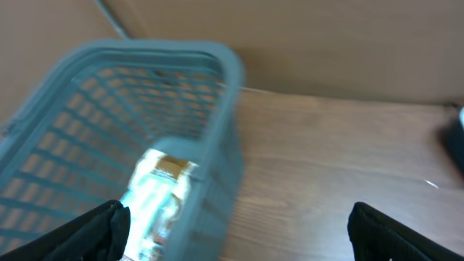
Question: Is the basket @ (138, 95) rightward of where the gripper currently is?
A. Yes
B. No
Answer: B. No

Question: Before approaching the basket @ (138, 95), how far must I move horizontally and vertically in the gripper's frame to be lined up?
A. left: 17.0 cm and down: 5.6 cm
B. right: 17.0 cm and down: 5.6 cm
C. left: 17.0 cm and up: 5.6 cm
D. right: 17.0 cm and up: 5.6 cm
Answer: A. left: 17.0 cm and down: 5.6 cm

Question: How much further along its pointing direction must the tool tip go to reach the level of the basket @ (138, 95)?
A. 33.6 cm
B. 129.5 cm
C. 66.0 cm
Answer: A. 33.6 cm

